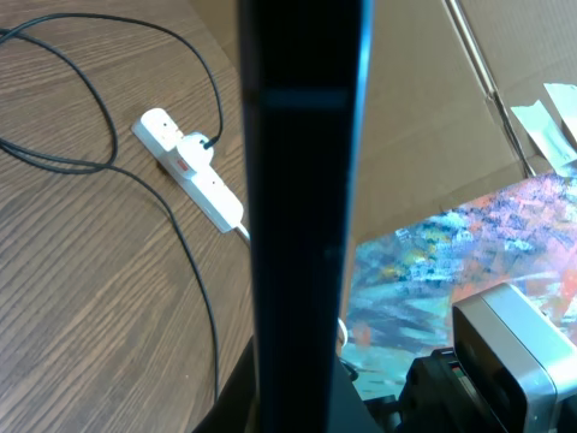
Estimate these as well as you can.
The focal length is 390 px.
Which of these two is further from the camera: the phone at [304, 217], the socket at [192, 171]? the socket
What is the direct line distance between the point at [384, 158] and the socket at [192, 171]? approximately 522 millimeters
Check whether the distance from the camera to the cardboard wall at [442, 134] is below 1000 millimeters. yep
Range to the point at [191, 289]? approximately 512 millimeters
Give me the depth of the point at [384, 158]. approximately 913 millimeters
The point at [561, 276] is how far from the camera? approximately 1003 millimeters
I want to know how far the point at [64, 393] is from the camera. approximately 344 millimeters
